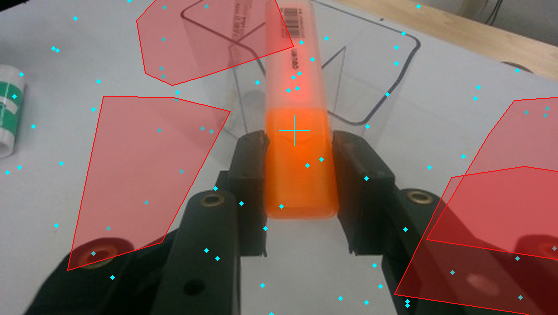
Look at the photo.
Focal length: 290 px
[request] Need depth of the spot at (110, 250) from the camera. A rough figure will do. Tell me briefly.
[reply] Around 6 cm.
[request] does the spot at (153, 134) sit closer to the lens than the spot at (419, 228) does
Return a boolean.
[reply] false
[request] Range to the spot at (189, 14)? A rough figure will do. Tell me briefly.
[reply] 17 cm from the camera.
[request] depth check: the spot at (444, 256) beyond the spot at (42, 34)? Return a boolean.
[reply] false
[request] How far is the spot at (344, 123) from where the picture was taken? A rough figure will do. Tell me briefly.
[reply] Approximately 14 cm.
